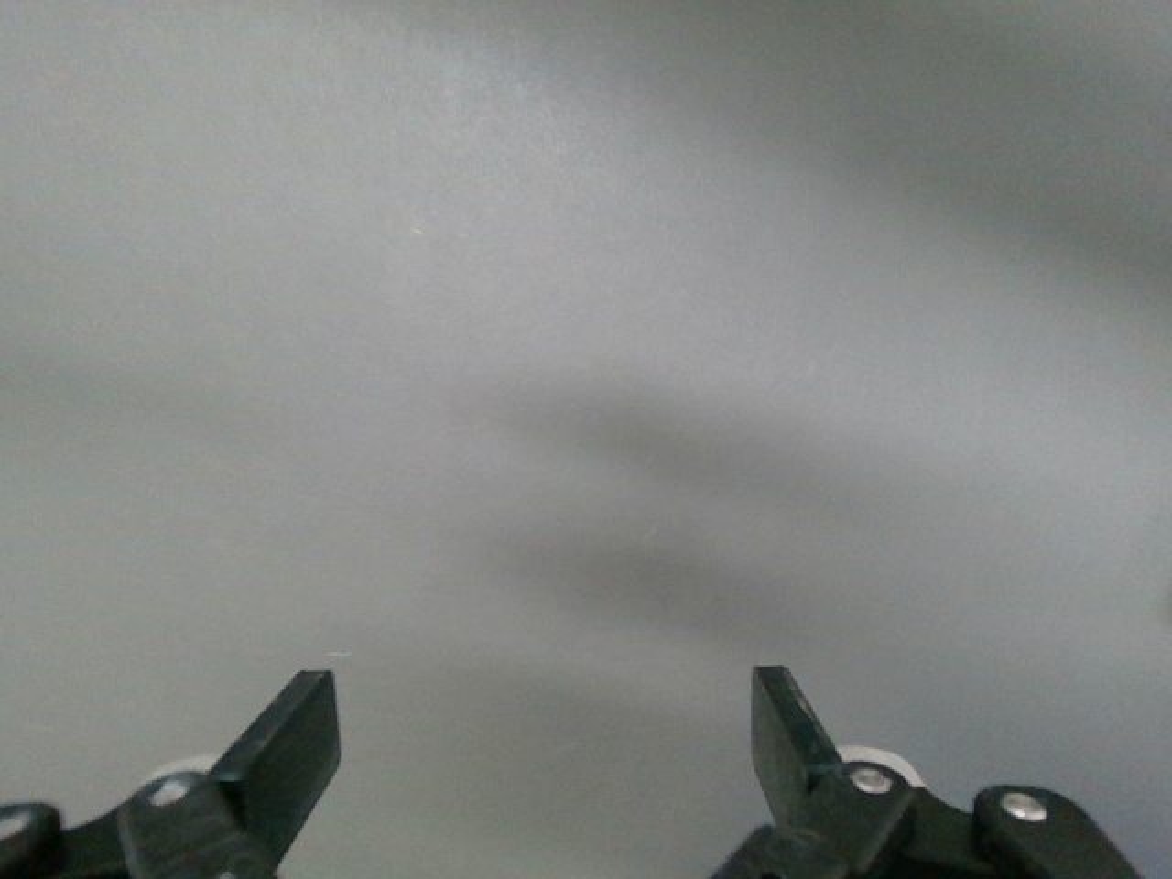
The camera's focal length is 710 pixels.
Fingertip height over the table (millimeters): 263
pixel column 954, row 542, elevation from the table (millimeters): 0
